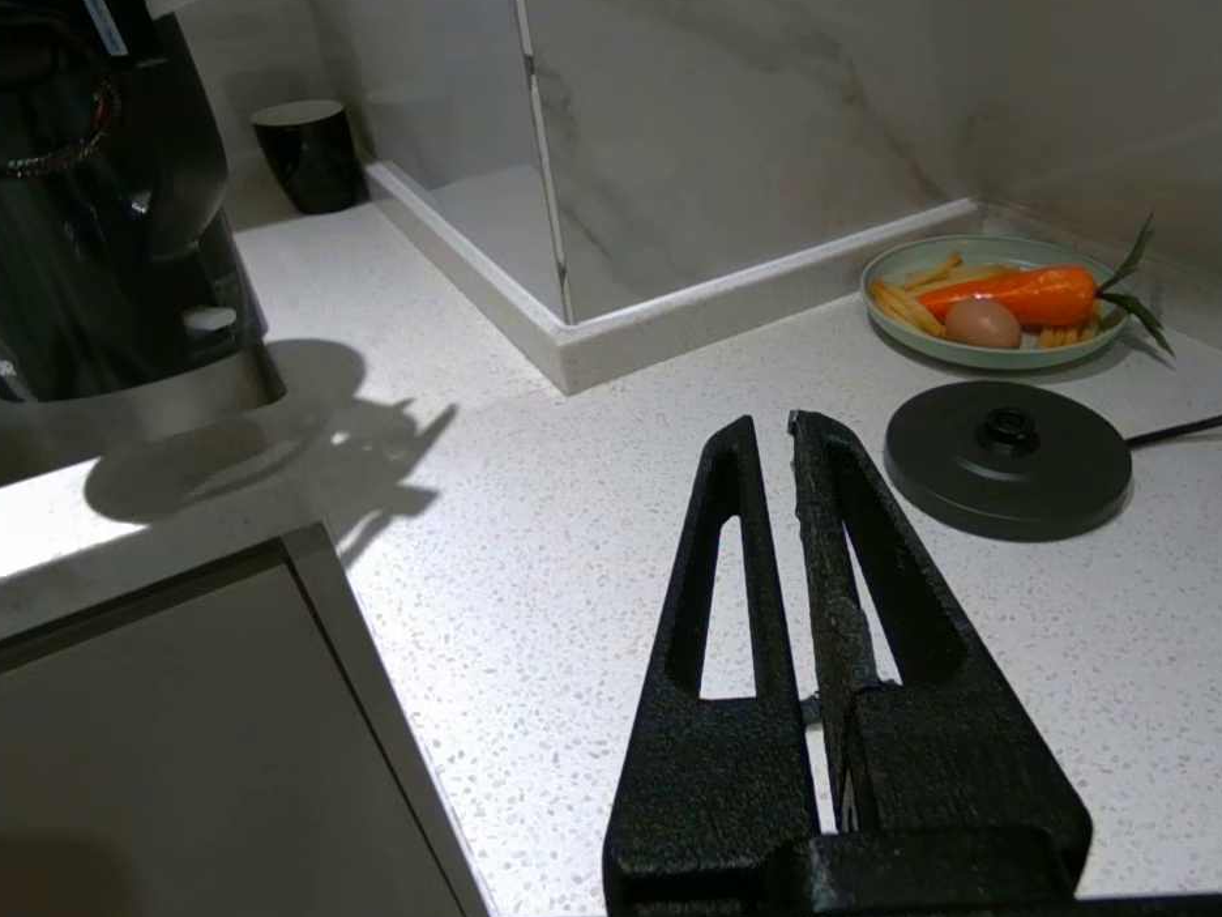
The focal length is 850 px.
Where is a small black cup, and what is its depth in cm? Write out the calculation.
Pixel: (304, 154)
Edges: (294, 103), (326, 213)
Size in the image = √((326 − 294)² + (213 − 103)²) = 115 px
Physical size ≈ 11.4 cm
Distance from the camera = focal length × physical size / size in the image = 850 × 11.4 / 115 = 84.3 cm
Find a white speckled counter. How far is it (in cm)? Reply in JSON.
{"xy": [533, 540], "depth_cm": 47.7}
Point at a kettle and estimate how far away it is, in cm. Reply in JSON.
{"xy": [144, 278], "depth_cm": 45.0}
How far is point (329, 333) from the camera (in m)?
0.68
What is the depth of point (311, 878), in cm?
73.7
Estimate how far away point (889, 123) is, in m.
0.65
